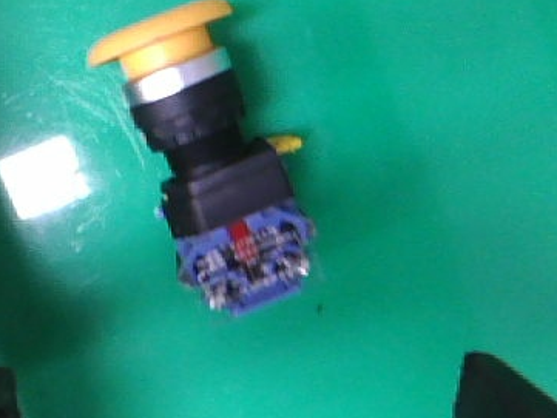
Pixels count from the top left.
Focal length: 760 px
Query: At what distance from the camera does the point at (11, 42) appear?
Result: Somewhere near 20.9 cm.
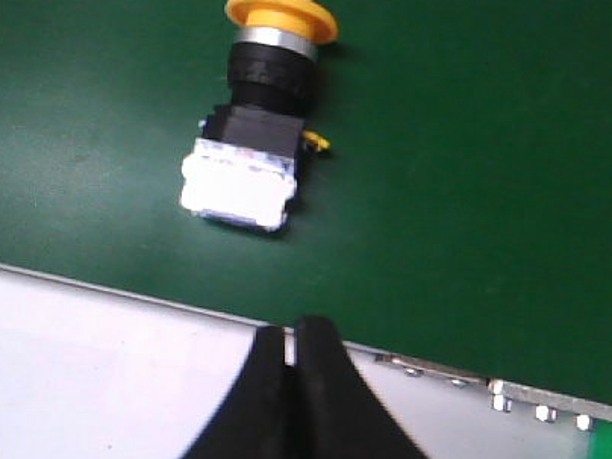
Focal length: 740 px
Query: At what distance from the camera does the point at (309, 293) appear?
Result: Somewhere near 25.5 cm.
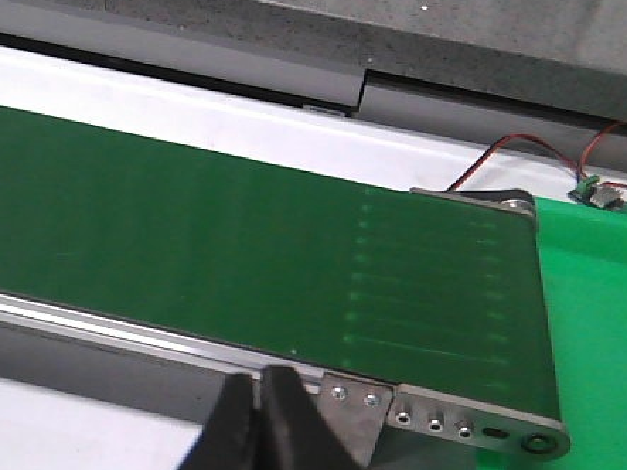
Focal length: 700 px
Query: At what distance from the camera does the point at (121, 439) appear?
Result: Somewhere near 35.7 cm.
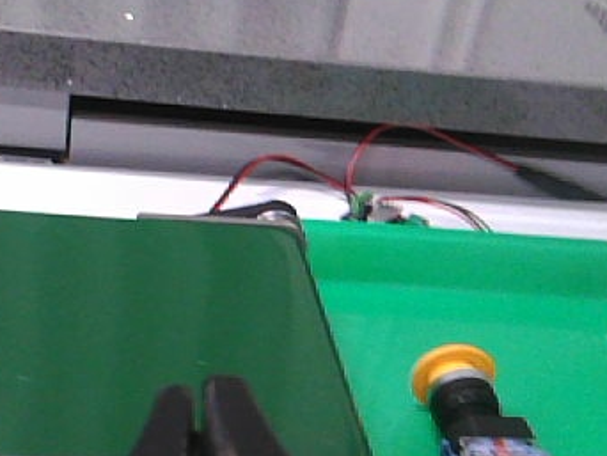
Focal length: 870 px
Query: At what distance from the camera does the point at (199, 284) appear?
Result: Somewhere near 35.4 cm.
